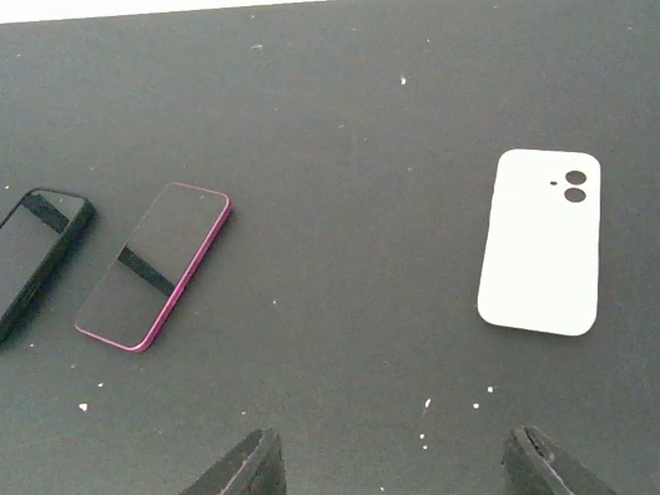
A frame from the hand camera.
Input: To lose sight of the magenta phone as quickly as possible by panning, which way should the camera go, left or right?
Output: right
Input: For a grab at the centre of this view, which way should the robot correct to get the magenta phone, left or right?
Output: left
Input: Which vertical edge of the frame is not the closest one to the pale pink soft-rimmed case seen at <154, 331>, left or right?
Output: right
